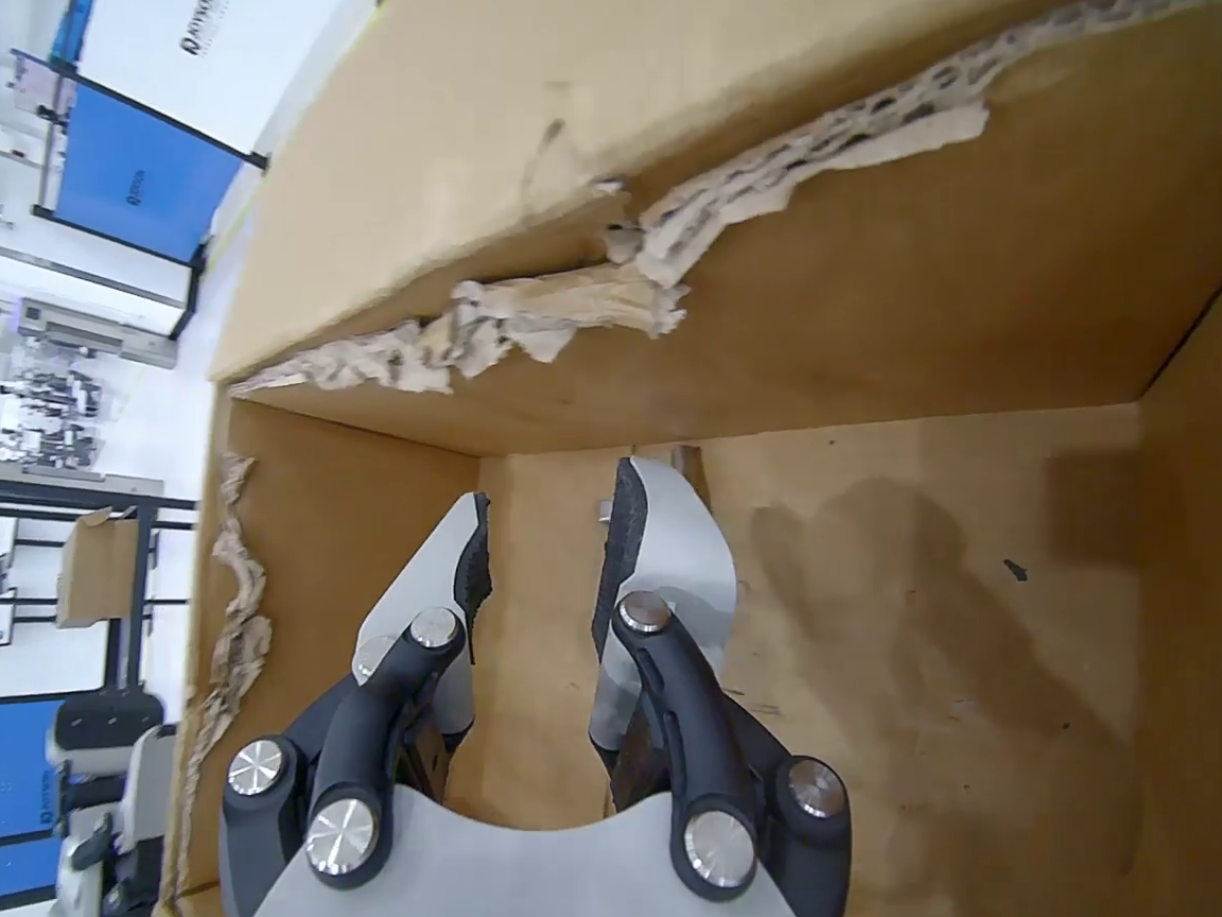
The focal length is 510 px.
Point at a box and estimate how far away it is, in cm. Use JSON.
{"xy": [95, 576], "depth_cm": 95.3}
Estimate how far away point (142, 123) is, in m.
2.82
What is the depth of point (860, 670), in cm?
17.3
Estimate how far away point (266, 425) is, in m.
0.23
